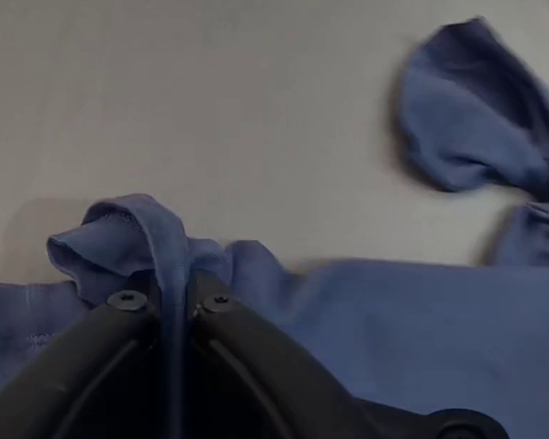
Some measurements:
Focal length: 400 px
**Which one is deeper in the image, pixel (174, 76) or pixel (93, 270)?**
Pixel (174, 76).

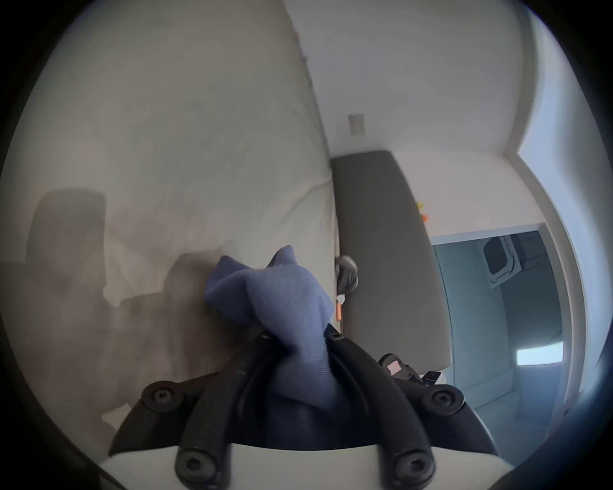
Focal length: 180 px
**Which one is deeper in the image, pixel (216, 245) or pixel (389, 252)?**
Pixel (389, 252).

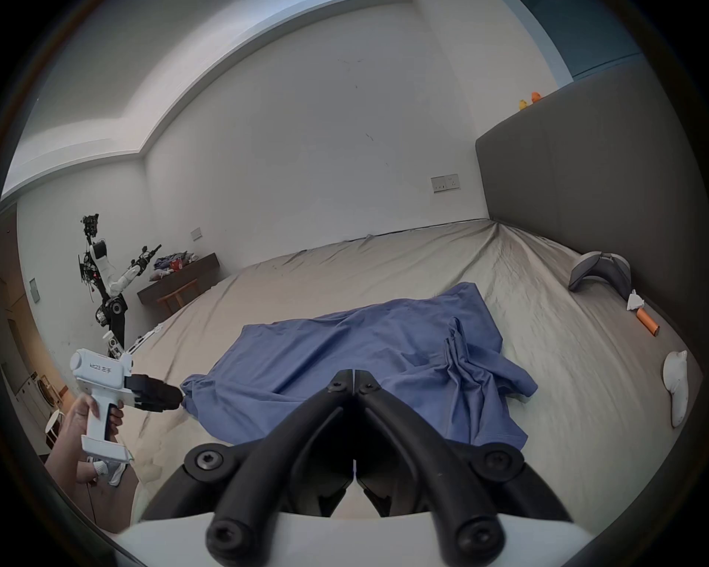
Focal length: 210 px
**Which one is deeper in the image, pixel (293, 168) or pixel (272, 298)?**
Pixel (293, 168).

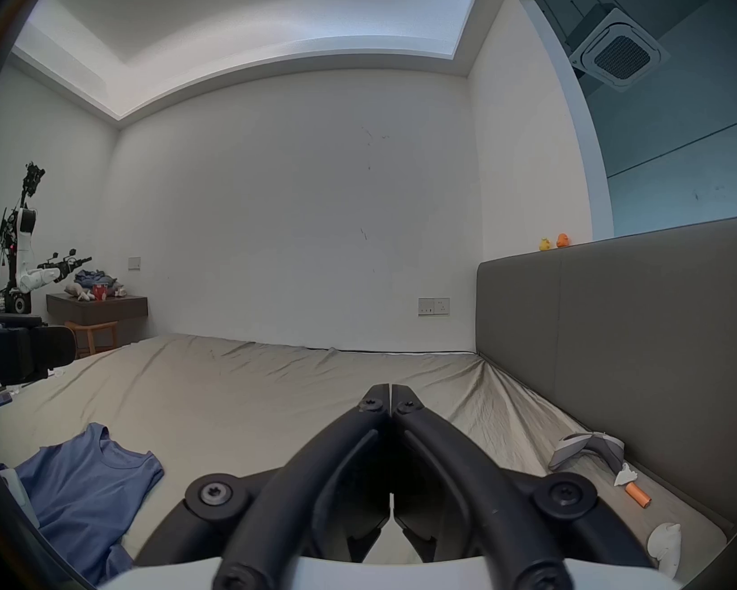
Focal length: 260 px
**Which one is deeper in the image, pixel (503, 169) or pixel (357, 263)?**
Pixel (357, 263).

